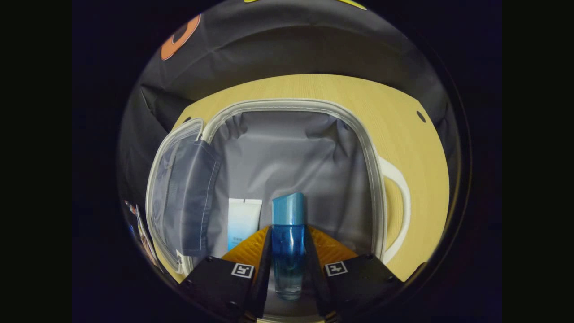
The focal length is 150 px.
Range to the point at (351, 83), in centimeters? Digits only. 32.8
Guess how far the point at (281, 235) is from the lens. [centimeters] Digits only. 13.6
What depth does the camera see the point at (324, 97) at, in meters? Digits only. 0.308
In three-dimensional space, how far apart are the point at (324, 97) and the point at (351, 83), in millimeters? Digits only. 142
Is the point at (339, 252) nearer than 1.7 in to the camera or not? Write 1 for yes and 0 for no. 0
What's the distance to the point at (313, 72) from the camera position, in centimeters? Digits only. 38.1
